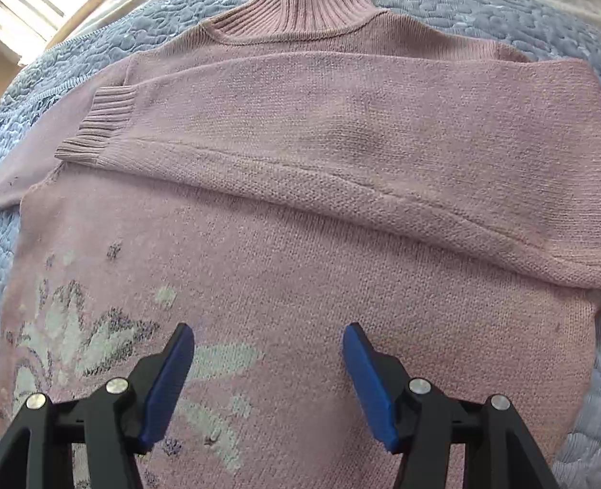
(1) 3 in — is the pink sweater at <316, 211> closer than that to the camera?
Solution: nope
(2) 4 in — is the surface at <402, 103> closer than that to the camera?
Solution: nope
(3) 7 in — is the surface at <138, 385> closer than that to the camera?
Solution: yep
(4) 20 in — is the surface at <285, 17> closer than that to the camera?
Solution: yep
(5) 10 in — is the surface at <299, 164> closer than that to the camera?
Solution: yep
